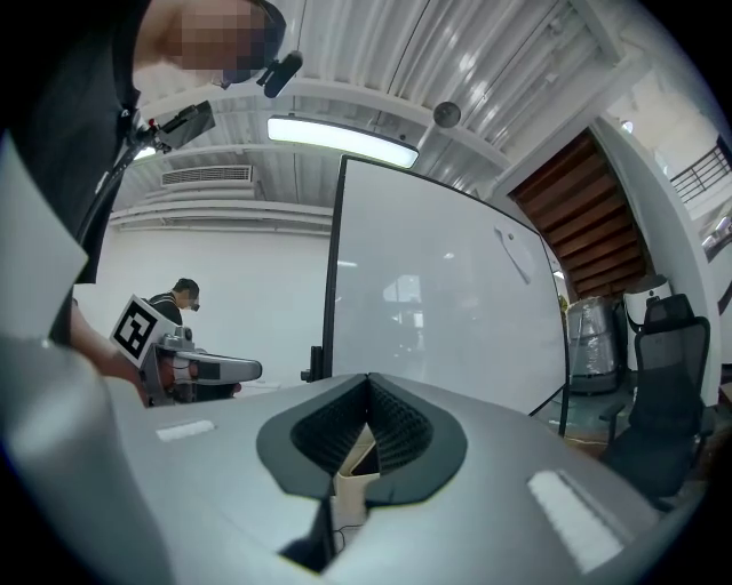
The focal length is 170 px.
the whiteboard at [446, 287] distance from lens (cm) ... 44
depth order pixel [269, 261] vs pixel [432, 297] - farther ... pixel [269, 261]
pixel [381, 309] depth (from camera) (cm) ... 37
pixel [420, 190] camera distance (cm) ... 53
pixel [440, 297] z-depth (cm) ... 42
